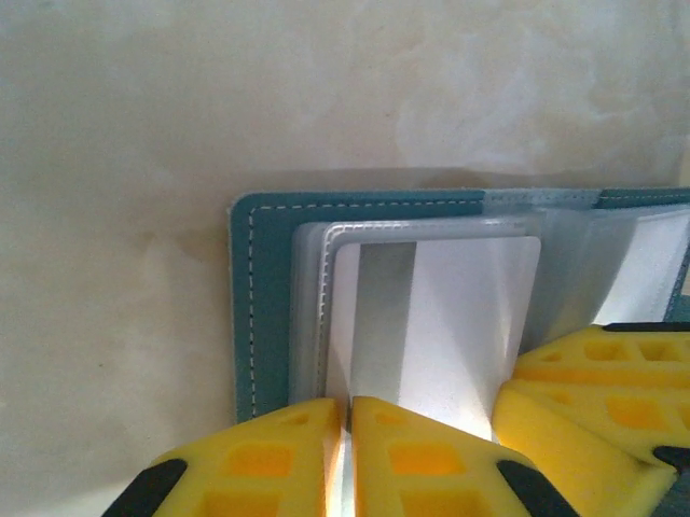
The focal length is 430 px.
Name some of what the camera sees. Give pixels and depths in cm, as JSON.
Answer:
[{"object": "white card", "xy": [453, 312], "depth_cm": 9.8}]

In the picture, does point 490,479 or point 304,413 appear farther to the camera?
point 304,413

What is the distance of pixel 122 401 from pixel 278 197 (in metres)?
0.050

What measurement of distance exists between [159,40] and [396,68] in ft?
0.149

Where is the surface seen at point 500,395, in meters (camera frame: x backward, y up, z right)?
(-0.109, -0.035, 0.042)

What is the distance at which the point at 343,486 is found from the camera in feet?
0.318

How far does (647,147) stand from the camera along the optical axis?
0.428 feet

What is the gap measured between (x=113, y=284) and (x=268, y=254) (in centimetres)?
2.8

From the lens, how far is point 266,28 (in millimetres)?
74

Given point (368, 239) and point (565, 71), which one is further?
point (565, 71)

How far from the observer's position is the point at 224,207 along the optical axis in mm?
80

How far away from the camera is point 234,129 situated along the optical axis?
0.077 meters

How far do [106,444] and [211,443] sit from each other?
0.097 ft

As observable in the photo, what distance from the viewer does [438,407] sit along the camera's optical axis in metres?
0.105

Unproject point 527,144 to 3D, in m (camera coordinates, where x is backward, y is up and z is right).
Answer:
(-0.109, 0.030, 0.049)

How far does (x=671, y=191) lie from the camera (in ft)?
0.435

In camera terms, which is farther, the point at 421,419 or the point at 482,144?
the point at 482,144

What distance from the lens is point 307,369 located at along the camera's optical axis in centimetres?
8.8
